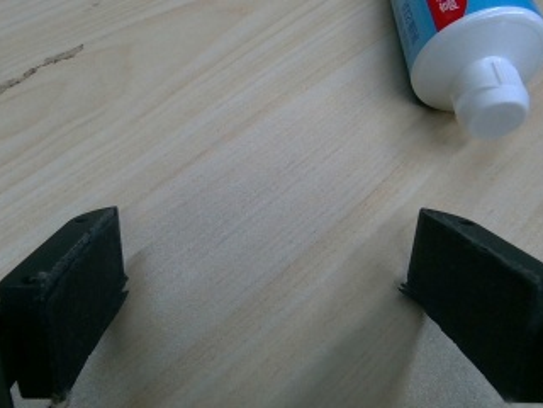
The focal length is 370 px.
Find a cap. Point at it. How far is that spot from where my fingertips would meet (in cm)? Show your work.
Where the fingertips would meet: at (265, 228), depth ≈ 11.4 cm
Cap: at (489, 96), depth ≈ 10.1 cm
Forward = object depth − fingertip depth = 10.1 − 11.4 = -1.3 cm
Right of the fingertips ≈ 6.1 cm
Down from the fingertips ≈ -3.7 cm
Total distance = √(forward² + right² + down²) = √((-1.3)² + 6.1² + (-3.7)²) = 7.3 cm
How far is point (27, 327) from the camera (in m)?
0.060
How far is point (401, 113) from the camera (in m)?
0.133
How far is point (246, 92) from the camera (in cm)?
13.7
